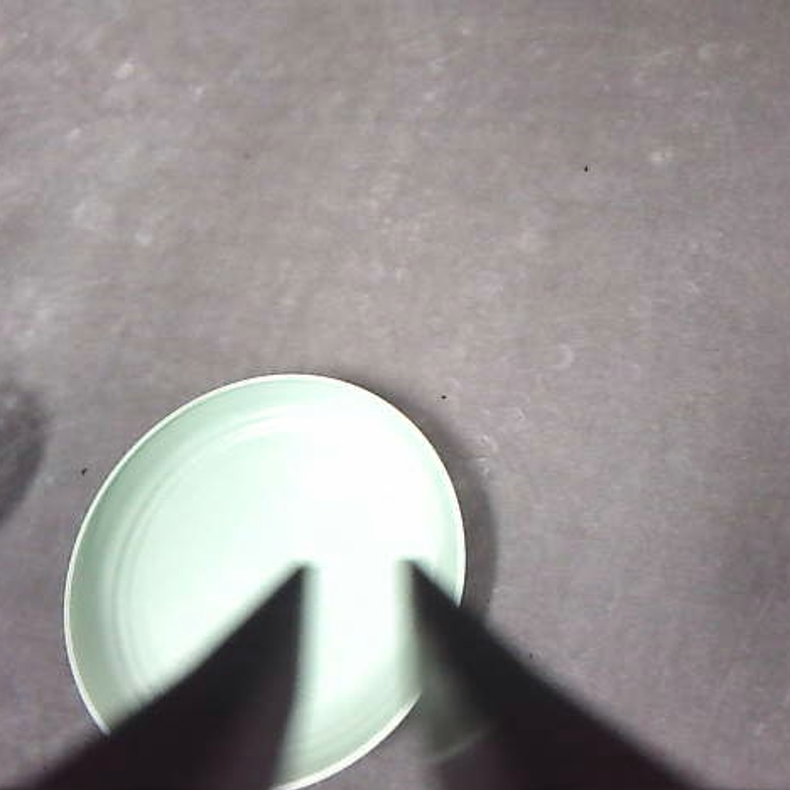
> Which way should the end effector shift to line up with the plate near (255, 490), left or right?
left
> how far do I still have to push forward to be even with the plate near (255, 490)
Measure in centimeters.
25.8 centimetres along the approach axis.
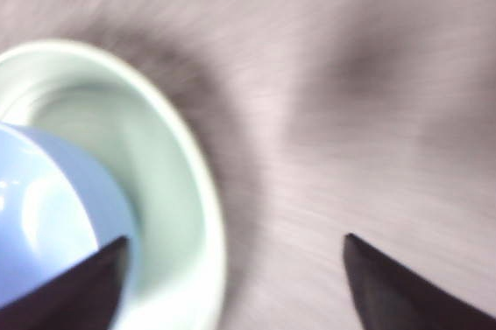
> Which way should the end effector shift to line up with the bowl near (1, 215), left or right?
left
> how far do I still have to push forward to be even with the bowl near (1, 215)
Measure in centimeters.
10.5 centimetres along the approach axis.
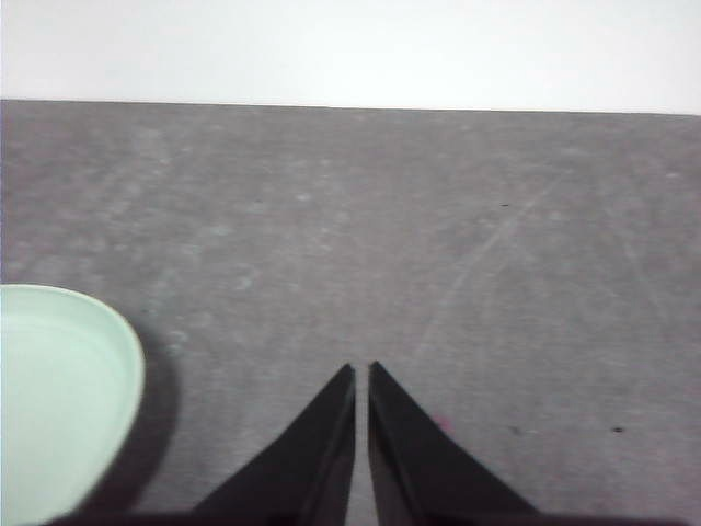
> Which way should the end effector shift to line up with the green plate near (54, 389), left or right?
left
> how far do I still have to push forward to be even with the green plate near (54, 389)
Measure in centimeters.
12.0 centimetres along the approach axis.
